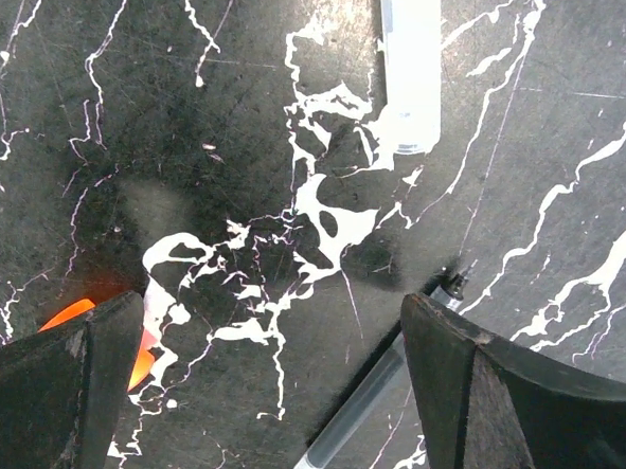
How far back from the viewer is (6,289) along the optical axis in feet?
0.464

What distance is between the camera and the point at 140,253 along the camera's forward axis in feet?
0.463

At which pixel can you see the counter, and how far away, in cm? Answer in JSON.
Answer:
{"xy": [3, 147], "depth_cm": 12.1}

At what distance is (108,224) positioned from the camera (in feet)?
0.445

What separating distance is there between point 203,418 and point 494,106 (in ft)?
0.498

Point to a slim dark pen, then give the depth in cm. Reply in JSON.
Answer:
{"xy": [358, 402], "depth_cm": 18.0}

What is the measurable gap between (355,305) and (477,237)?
0.046m

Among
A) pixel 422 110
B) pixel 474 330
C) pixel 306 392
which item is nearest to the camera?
pixel 474 330

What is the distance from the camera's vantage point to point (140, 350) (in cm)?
15.5

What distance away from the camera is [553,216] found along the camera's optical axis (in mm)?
153

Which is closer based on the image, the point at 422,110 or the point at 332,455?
the point at 422,110

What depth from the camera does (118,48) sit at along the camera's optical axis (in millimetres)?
114

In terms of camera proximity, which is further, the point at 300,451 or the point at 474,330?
the point at 300,451

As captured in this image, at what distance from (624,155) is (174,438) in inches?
7.50

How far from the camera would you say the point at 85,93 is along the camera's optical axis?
11.8 cm

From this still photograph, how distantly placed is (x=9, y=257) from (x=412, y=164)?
12.6cm

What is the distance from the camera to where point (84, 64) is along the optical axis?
0.115m

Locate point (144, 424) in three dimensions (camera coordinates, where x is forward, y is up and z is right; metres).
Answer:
(0.176, -0.075, -0.066)

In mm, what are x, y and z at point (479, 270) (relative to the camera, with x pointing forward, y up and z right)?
(160, -12, 57)
